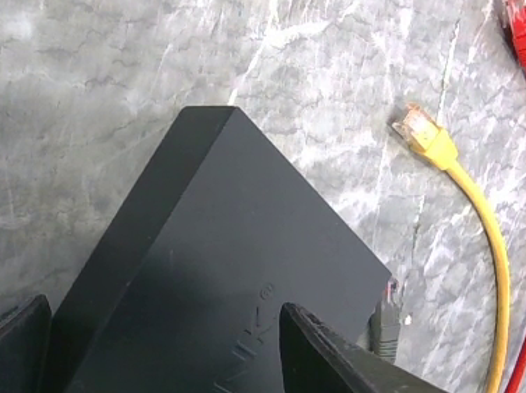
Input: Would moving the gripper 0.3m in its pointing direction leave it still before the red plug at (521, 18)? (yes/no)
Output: no
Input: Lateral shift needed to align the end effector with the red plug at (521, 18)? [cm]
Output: 16.5cm to the right
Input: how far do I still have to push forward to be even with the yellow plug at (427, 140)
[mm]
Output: 101mm
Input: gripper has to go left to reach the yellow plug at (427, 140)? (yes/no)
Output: no
